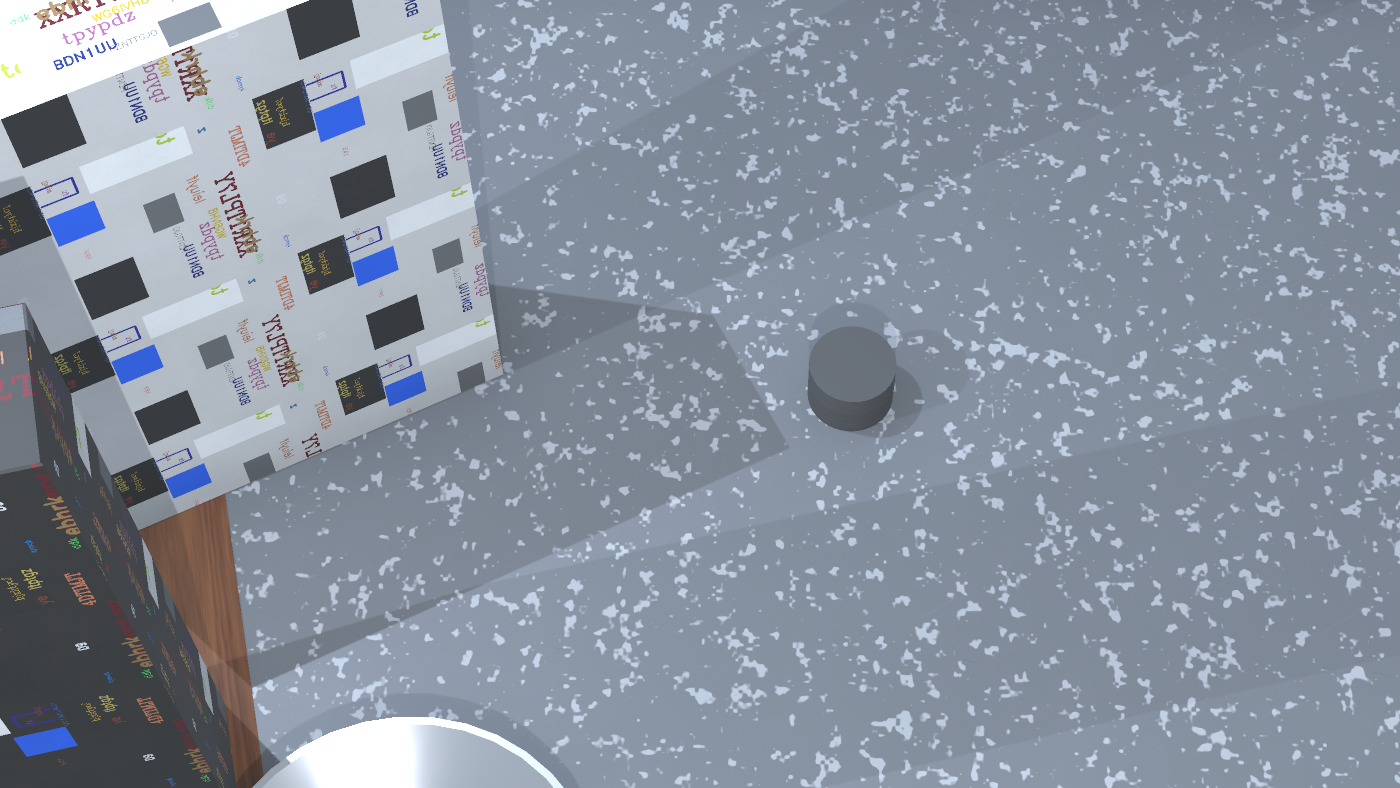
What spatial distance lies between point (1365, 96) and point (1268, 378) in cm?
16.1

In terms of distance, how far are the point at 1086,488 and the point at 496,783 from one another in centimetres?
27.7

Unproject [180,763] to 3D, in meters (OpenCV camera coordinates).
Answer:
(-0.188, 0.134, 0.872)

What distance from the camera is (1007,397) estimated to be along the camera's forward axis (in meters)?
1.034

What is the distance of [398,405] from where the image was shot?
1.022 m

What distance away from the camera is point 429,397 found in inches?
40.49

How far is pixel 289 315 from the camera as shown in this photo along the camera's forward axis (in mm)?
929

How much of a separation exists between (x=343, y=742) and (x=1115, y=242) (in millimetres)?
405

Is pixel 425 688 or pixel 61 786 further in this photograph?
pixel 425 688

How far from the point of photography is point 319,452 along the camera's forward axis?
3.358 feet

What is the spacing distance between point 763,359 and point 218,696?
27.2 cm

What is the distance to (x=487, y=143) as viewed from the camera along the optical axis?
3.615 ft

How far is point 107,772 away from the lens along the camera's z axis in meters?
0.864

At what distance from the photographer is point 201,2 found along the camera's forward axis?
2.572 feet

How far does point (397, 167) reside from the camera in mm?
882

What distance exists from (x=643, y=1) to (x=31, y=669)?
493 mm

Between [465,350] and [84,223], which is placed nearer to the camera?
[84,223]

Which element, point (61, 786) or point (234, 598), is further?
point (234, 598)

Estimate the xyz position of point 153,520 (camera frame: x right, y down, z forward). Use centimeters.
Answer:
(-22.9, 5.3, 100.6)

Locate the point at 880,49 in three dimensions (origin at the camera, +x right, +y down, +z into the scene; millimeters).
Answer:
(84, -161, 1125)

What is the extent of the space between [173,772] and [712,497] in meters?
0.257
